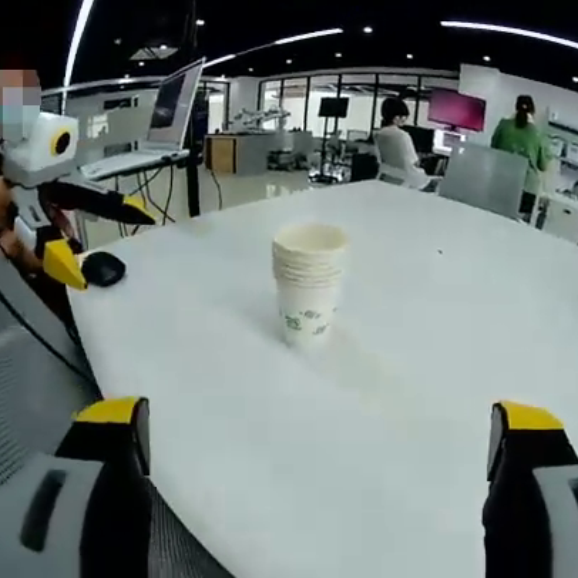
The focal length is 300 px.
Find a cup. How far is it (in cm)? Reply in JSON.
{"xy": [318, 256], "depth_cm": 26.1}
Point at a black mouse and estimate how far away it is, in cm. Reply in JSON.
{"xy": [103, 268], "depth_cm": 39.5}
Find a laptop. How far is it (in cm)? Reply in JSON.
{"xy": [163, 144], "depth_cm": 71.5}
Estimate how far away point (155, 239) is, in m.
0.560
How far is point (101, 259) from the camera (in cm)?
40.6
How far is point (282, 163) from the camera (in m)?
5.119
